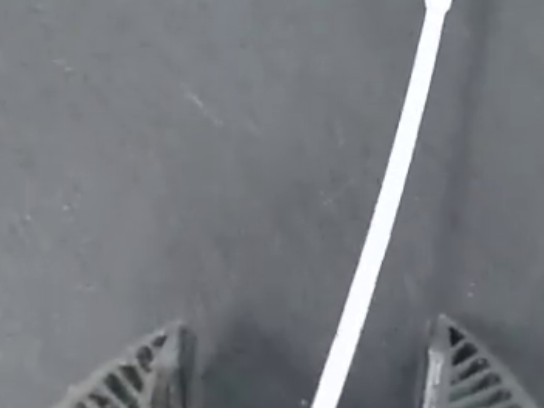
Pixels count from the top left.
If you measured straight from the surface at (x=34, y=181) to the surface at (x=206, y=391) with a ruler, what would you get?
Options: 5 centimeters | 8 centimeters
5 centimeters
Along the viewing direction, how far away is the surface at (x=516, y=16)?
Options: 2 centimeters | 7 centimeters | 4 centimeters | 14 centimeters
14 centimeters
Distance of the surface at (x=537, y=176) relative to the surface at (x=20, y=404)?
Options: 7 centimeters | 10 centimeters
10 centimeters
In three-dimensional space, how far apart are the surface at (x=320, y=193) and the surface at (x=192, y=74)?
Options: 2 centimeters | 6 centimeters | 3 centimeters
3 centimeters
Has the surface at (x=192, y=74) got more than 5.6 centimeters of space between it and the camera?
Options: Yes | No
Yes
